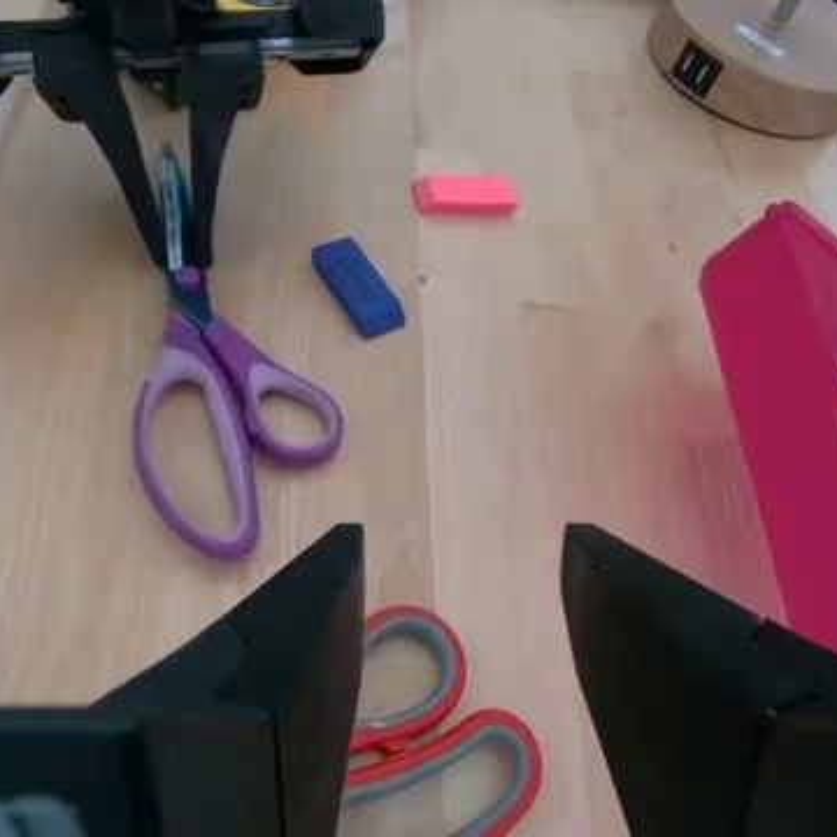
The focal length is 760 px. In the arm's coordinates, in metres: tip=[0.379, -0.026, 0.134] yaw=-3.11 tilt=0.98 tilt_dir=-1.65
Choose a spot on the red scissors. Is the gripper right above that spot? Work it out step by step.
Red scissors: at (419, 756)
Spot straight below the gripper: (345, 757)
Error right in the image: about 0.020 m
Error up in the image: about -0.002 m
Image right, in the arm's axes = (cos(yaw), sin(yaw)) = (cos(-3.11), sin(-3.11)) = (-1.000, -0.032)
Image up, in the arm's axes = (-sin(yaw), cos(yaw)) = (0.032, -1.000)
Move = error right * image right + error up * image up = 0.020 * (-1.000, -0.032) + (-0.002) * (0.032, -1.000) = (-0.020, 0.001) m
Target = tip + move = (0.379, -0.026) + (-0.020, 0.001) = (0.359, -0.025) m
Length of the move = sqrt((-0.020)^2 + 0.001^2) = 0.02002 m
Lined up (within 0.02 m)? 0.02002 >= 0.02, so no
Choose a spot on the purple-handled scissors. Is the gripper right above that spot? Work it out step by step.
Purple-handled scissors: at (212, 359)
Spot straight below the gripper: (345, 757)
Error right in the image: about -0.057 m
Error up in the image: about 0.137 m
Image right, in the arm's axes = (cos(yaw), sin(yaw)) = (cos(-3.11), sin(-3.11)) = (-1.000, -0.032)
Image up, in the arm's axes = (-sin(yaw), cos(yaw)) = (0.032, -1.000)
Move = error right * image right + error up * image up = -0.057 * (-1.000, -0.032) + 0.137 * (0.032, -1.000) = (0.061, -0.135) m
Target = tip + move = (0.379, -0.026) + (0.061, -0.135) = (0.440, -0.161) m
Length of the move = sqrt(0.061^2 + (-0.135)^2) = 0.148 m
Lined up (within 0.02 m)? 0.148 >= 0.02, so no
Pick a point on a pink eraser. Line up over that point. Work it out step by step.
Pink eraser: at (449, 194)
Spot straight below the gripper: (345, 757)
Error right in the image: about 0.040 m
Error up in the image: about 0.251 m
Image right, in the arm's axes = (cos(yaw), sin(yaw)) = (cos(-3.11), sin(-3.11)) = (-1.000, -0.032)
Image up, in the arm's axes = (-sin(yaw), cos(yaw)) = (0.032, -1.000)
Move = error right * image right + error up * image up = 0.040 * (-1.000, -0.032) + 0.251 * (0.032, -1.000) = (-0.032, -0.252) m
Target = tip + move = (0.379, -0.026) + (-0.032, -0.252) = (0.347, -0.278) m
Length of the move = sqrt((-0.032)^2 + (-0.252)^2) = 0.254 m
Lined up before the move (within 0.02 m)? 0.254 >= 0.02, so no
